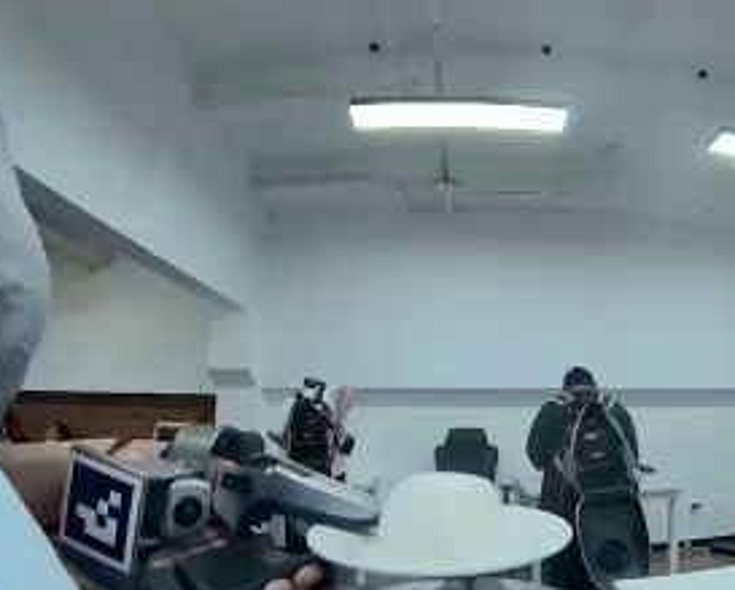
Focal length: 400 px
Prompt: How far is the surface at x=704, y=418 from me, looking through this camera, in feet?
Response: 8.5

Prompt: delta depth the surface at x=518, y=168 vs the surface at x=219, y=39, in feet?
Response: 2.2

Prompt: does the white hat at x=442, y=534 exceed 0.9 feet in distance from the camera
(Y/N)
Response: N.

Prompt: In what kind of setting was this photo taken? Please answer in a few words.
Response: A large indoor room with pale walls

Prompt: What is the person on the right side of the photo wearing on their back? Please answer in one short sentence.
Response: The person on the right is wearing a dark backpack on their back.

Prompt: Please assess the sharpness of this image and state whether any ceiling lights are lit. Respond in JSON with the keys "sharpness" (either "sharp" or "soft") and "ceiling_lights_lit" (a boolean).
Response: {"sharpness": "soft", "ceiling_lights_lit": true}

